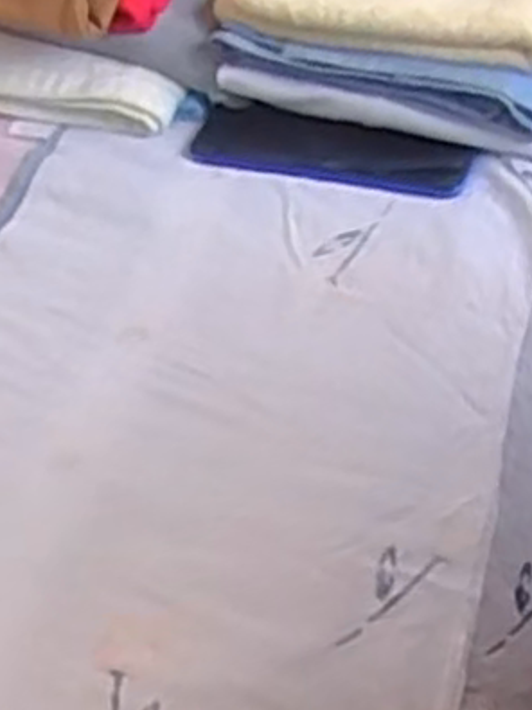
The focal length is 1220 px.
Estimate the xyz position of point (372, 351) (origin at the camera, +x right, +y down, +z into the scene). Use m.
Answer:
(0.053, -0.002, 0.595)

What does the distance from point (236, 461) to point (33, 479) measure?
0.09m

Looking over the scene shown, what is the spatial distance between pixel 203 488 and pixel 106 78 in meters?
0.29

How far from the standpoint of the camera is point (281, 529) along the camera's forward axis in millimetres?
533

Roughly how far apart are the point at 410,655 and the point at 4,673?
0.16m

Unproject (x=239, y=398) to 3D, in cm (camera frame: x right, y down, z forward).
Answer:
(-1.2, 2.0, 58.5)

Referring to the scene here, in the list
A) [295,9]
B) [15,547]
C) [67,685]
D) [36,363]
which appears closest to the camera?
[67,685]

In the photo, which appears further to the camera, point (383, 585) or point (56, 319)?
point (56, 319)

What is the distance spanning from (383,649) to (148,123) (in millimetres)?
356

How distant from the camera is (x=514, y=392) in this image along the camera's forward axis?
0.59 m

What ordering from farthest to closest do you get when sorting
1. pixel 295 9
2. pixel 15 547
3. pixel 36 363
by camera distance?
1. pixel 295 9
2. pixel 36 363
3. pixel 15 547

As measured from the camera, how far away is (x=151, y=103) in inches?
28.32

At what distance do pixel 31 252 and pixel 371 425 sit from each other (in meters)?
0.22

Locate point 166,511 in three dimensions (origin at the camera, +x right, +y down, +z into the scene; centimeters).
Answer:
(-4.4, 6.9, 54.6)

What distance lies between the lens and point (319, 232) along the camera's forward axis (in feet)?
2.13

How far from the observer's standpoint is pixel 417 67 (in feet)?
2.18

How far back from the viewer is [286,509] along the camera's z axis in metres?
0.54

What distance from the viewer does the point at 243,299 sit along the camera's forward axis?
62.5 centimetres

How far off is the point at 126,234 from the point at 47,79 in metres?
0.13

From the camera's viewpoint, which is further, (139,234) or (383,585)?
(139,234)

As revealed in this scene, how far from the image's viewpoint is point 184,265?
0.65m

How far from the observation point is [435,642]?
512mm
